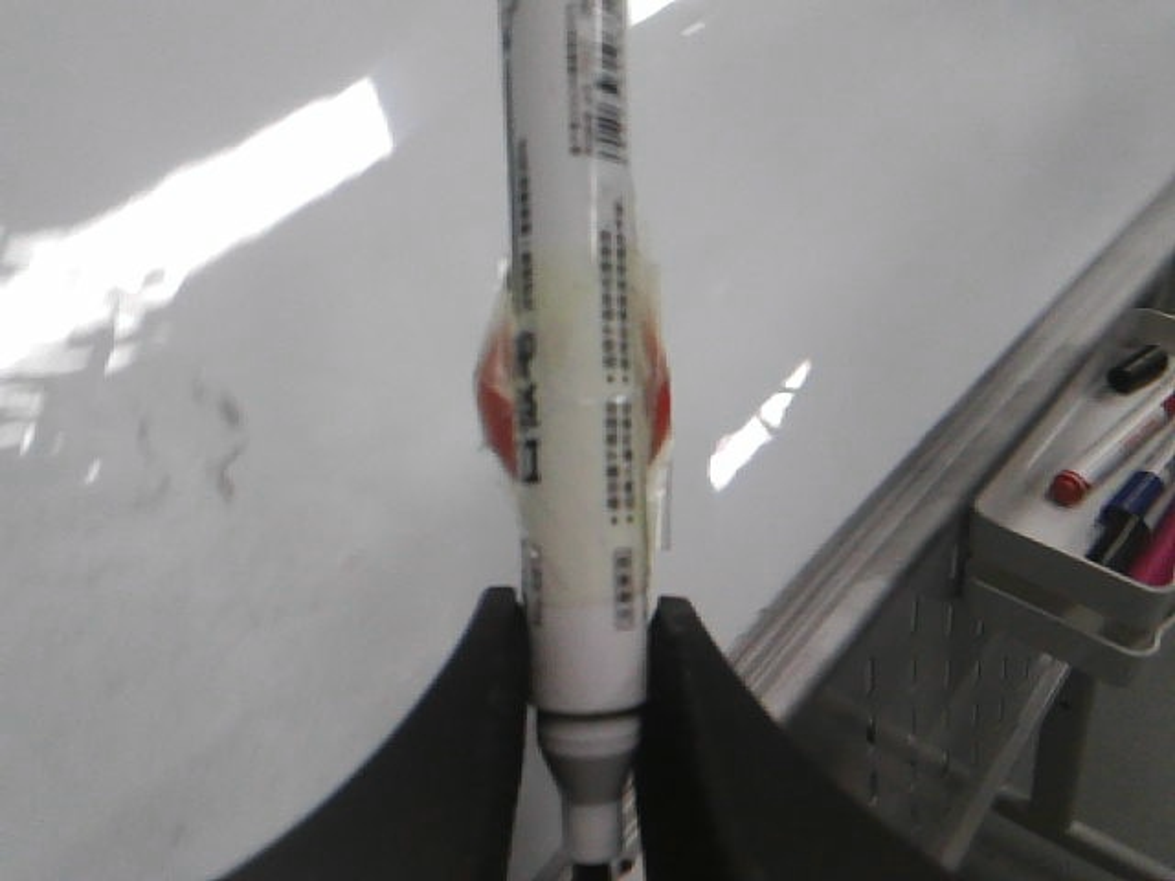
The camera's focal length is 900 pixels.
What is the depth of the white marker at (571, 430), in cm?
11.8
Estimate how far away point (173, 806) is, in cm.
15.2
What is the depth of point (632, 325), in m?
0.110
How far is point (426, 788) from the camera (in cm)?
7.2
